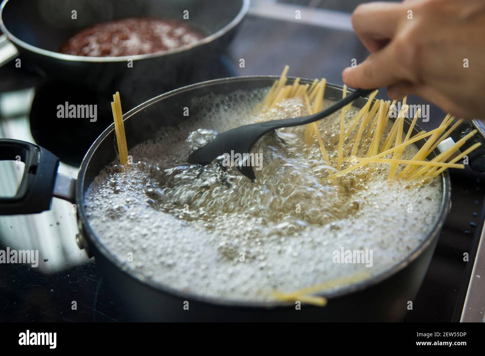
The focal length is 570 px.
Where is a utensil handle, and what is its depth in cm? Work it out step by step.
Position in the image: (318, 114)
Edges: (260, 125), (375, 89)
Size in the image = √((375 − 260)² + (125 − 89)²) = 121 px
True size ≈ 8.5 cm
Distance = focal length × true size / size in the image = 570 × 8.5 / 121 = 40.0 cm
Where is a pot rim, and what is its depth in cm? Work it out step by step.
Position in the image: (241, 302)
Edges: (75, 192), (425, 247)
Size in the image = √((425 − 75)² + (247 − 192)²) = 354 px
True size ≈ 20.9 cm
Distance = focal length × true size / size in the image = 570 × 20.9 / 354 = 33.7 cm
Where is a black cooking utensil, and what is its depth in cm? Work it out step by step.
Position in the image: (255, 131)
Edges: (188, 161), (373, 89)
Size in the image = √((373 − 188)² + (161 − 89)²) = 199 px
True size ≈ 15.1 cm
Distance = focal length × true size / size in the image = 570 × 15.1 / 199 = 43.3 cm
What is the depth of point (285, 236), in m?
0.374
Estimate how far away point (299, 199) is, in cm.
41.3
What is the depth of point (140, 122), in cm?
45.6
